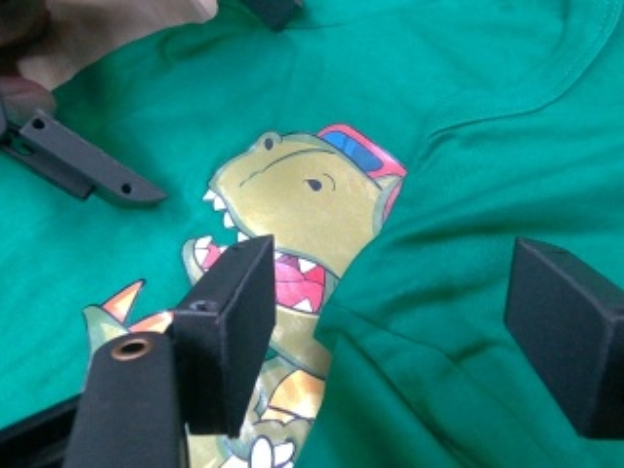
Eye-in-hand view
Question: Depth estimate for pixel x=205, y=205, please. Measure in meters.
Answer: I'd say 0.150 meters.

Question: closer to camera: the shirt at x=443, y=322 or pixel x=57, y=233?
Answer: The closer one is the shirt at x=443, y=322.

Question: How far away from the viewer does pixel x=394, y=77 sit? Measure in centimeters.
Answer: 16.3 centimeters.

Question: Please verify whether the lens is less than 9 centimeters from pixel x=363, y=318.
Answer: no

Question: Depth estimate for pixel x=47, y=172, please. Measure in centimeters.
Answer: 13.1 centimeters or so.

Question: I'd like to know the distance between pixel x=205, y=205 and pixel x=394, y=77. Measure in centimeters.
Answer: Close to 8.7 centimeters.

